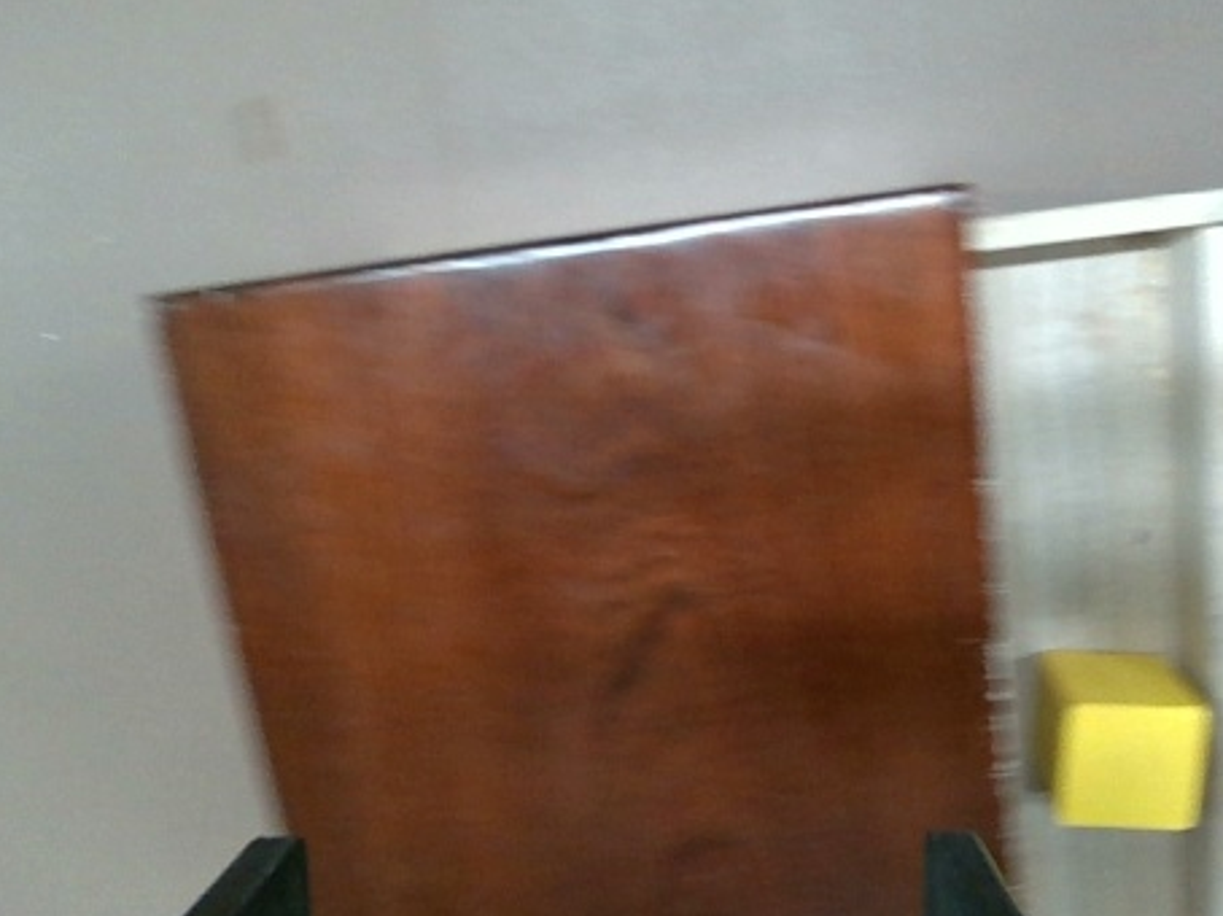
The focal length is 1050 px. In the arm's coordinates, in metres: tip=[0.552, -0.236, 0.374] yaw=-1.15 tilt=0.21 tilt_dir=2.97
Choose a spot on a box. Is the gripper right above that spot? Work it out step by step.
Box: pixel (593, 615)
Spot straight below the gripper: (713, 521)
Error right in the picture ≈ -0.039 m
Error up in the picture ≈ -0.032 m
Picture right, in the arm's axes = (cos(yaw), sin(yaw)) = (cos(-1.15), sin(-1.15)) = (0.408, -0.913)
Picture up, in the arm's axes = (-sin(yaw), cos(yaw)) = (0.913, 0.408)
Move = error right × picture right + error up × picture up = -0.039 × (0.408, -0.913) + (-0.032) × (0.913, 0.408) = (-0.045, 0.023) m
Target = tip + move = (0.552, -0.236) + (-0.045, 0.023) = (0.507, -0.213) m
Distance to move = √((-0.045)² + 0.023²) = 0.051 m
Lined up (within 0.02 m)? 0.051 ≥ 0.02, so no
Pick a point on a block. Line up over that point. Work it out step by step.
Block: pixel (1116, 742)
Spot straight below the gripper: (713, 521)
Error right in the picture ≈ 0.143 m
Error up in the picture ≈ -0.097 m
Picture right, in the arm's axes = (cos(yaw), sin(yaw)) = (cos(-1.15), sin(-1.15)) = (0.408, -0.913)
Picture up, in the arm's axes = (-sin(yaw), cos(yaw)) = (0.913, 0.408)
Move = error right × picture right + error up × picture up = 0.143 × (0.408, -0.913) + (-0.097) × (0.913, 0.408) = (-0.030, -0.170) m
Target = tip + move = (0.552, -0.236) + (-0.030, -0.170) = (0.522, -0.406) m
Distance to move = √((-0.030)² + (-0.170)²) = 0.173 m
Already lined up (within 0.02 m)? 0.173 ≥ 0.02, so no
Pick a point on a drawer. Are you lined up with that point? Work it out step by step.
Drawer: pixel (1105, 427)
Spot straight below the gripper: (713, 521)
Error right in the picture ≈ 0.142 m
Error up in the picture ≈ 0.011 m
Picture right, in the arm's axes = (cos(yaw), sin(yaw)) = (cos(-1.15), sin(-1.15)) = (0.408, -0.913)
Picture up, in the arm's axes = (-sin(yaw), cos(yaw)) = (0.913, 0.408)
Move = error right × picture right + error up × picture up = 0.142 × (0.408, -0.913) + 0.011 × (0.913, 0.408) = (0.068, -0.125) m
Target = tip + move = (0.552, -0.236) + (0.068, -0.125) = (0.620, -0.361) m
Distance to move = √(0.068² + (-0.125)²) = 0.142 m
Lined up (within 0.02 m)? 0.142 ≥ 0.02, so no
